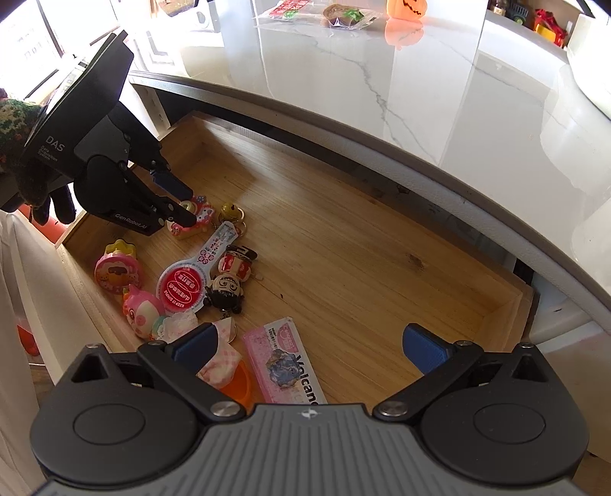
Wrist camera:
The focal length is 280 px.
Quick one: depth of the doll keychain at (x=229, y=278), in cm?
25.2cm from the camera.

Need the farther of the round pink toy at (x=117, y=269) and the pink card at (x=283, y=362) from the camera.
The round pink toy is the farther one.

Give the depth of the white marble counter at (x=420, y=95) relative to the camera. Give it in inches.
Maybe 5.4in.

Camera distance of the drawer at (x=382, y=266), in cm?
Close to 27.1cm.

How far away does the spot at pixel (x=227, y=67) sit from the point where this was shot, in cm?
I'd say 16.7cm.

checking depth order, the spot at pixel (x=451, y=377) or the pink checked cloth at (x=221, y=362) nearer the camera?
The spot at pixel (x=451, y=377) is the nearer one.

